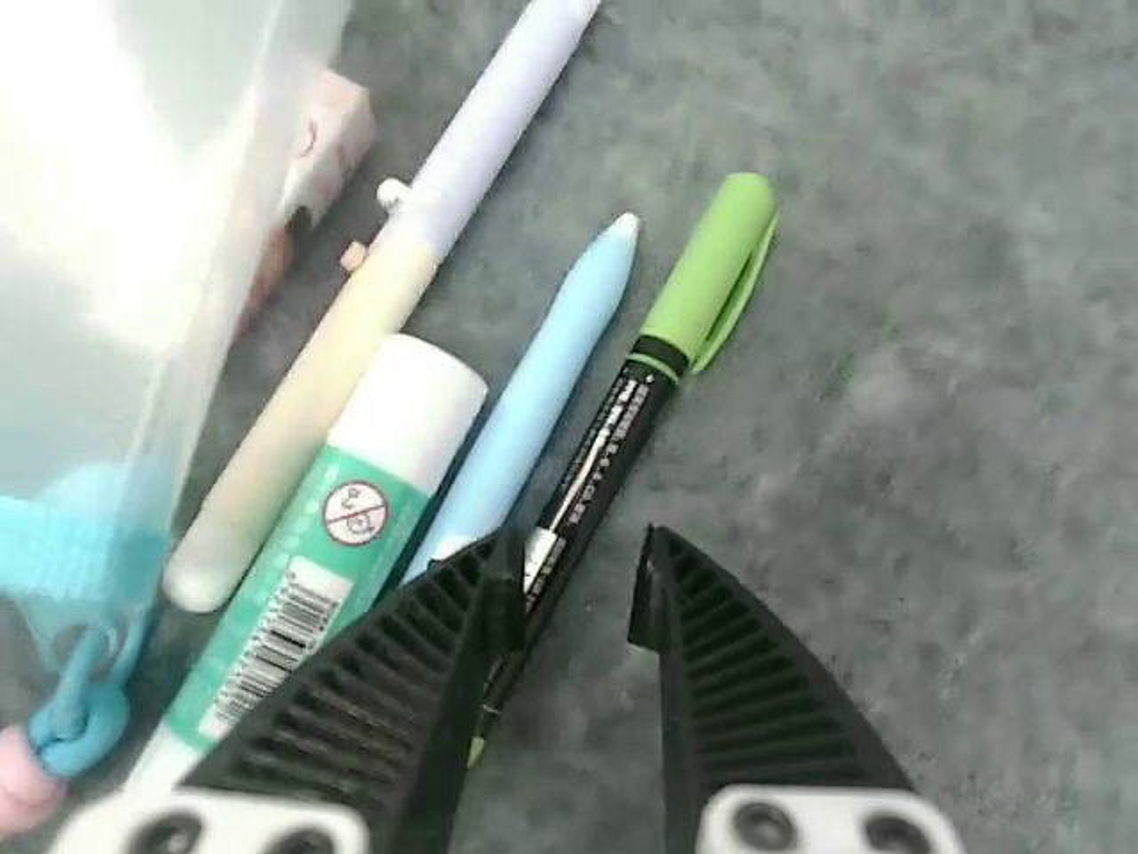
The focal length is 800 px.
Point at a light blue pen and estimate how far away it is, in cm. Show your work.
Pixel: (532, 401)
Opposite edges: (503, 390), (556, 419)
Span in the image = √((556 − 503)² + (419 − 390)²) = 60 px
Actual span ≈ 1.1 cm
Depth = focal length × actual span ÷ span in the image = 800 × 1.1 ÷ 60 = 14.7 cm
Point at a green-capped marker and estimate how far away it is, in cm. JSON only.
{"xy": [687, 294], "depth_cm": 15.0}
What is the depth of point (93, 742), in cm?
12.0
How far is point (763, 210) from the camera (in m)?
0.16
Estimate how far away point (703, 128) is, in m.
0.17
